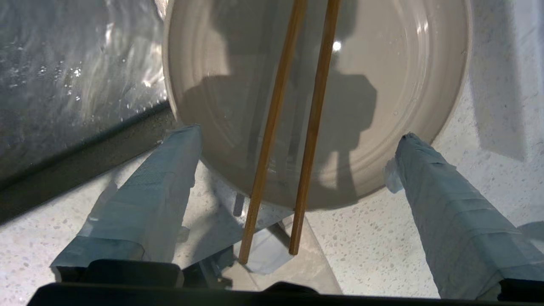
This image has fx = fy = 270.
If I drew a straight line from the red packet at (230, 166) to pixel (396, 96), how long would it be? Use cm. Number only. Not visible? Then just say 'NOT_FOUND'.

NOT_FOUND

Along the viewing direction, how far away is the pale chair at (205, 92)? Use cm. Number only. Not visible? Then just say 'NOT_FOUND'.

NOT_FOUND

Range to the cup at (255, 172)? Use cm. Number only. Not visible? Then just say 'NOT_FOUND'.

NOT_FOUND

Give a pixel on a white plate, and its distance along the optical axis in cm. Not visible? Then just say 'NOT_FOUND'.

(382, 85), 20.2 centimetres

